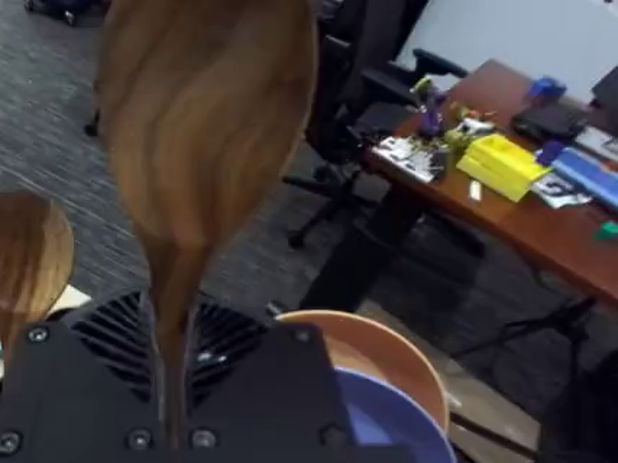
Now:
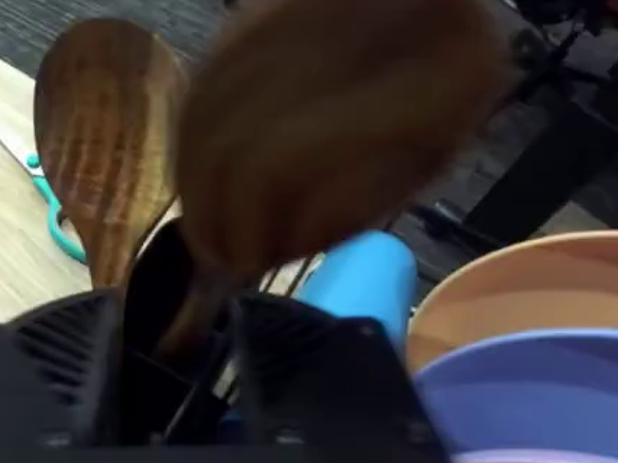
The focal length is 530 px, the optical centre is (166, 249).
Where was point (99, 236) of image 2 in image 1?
[8, 321]
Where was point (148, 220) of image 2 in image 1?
[42, 309]
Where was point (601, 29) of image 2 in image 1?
[372, 169]
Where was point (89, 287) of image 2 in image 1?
out of view
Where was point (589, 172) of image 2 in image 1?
[373, 277]
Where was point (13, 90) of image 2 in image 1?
out of view
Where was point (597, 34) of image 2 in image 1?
[370, 172]
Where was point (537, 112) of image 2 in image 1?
[340, 229]
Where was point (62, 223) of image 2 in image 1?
out of view
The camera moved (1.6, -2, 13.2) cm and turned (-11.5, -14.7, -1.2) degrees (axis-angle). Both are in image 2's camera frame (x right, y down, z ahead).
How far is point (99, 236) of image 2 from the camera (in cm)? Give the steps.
Same point in image 1: (8, 321)
Lens distortion: small
Without the rotation = (8, 321) rotated by (11.5, 14.7, 1.2) degrees = (149, 211)
Parallax in x = 149 - 99 = 50 px
Pixels from centre = 149 - 166 = -17 px
Depth = (focal length * move right - pixels from centre * move ahead) / parallax = (530 * 1.6 - (-17) * 13.2) / 50 = (848 - (-224.4)) / 50 = 1072.4 / 50 = 21.4 cm
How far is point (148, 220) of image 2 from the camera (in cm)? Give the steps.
Same point in image 1: (42, 309)
Lens distortion: small
Without the rotation = (42, 309) rotated by (11.5, 14.7, 1.2) degrees = (181, 200)
Parallax in x = 181 - 148 = 33 px
Pixels from centre = 181 - 166 = 15 px
Depth = (focal length * move right - pixels from centre * move ahead) / parallax = (530 * 1.6 - 15 * 13.2) / 33 = (848 - 198) / 33 = 650 / 33 = 19.7 cm
